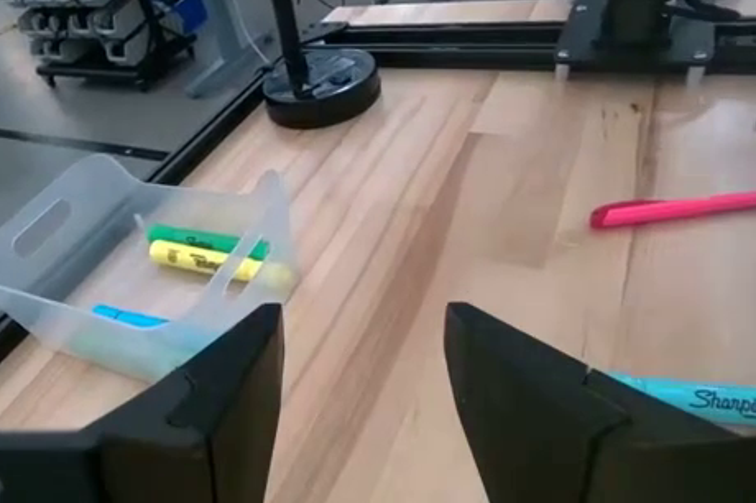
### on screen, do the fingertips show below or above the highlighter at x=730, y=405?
above

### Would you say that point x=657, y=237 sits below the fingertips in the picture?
no

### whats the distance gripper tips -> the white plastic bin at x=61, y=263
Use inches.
15.2 inches

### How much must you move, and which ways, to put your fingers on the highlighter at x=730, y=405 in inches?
7.3 inches to the right, 4.1 inches down, 4.4 inches forward

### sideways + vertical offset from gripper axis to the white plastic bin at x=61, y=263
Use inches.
8.6 inches to the left, 4.3 inches down

